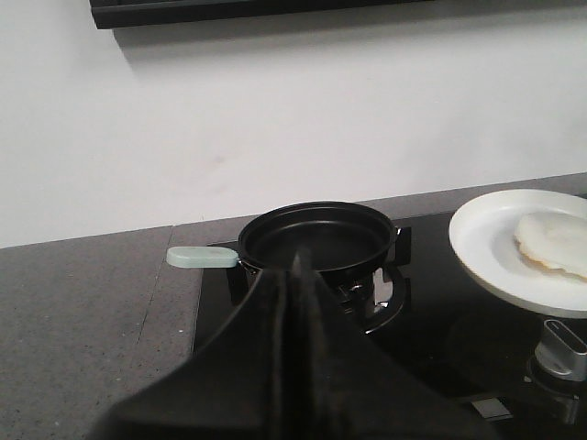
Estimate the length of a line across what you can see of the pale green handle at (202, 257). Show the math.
Physical size ≈ 6.2 cm
Endpoints: (167, 257), (238, 257)
Apparent size = 238 - 167 = 71 px
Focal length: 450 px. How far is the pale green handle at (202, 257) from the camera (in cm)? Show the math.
Depth = focal length * physical size / apparent size = 450 * 6.2 / 71 = 39.3 cm
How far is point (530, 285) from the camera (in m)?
0.37
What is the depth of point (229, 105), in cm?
69.7
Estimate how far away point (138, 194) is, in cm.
73.7
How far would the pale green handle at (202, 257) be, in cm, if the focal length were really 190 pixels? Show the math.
Depth = focal length * physical size / apparent size = 190 * 6.2 / 71 = 16.6 cm
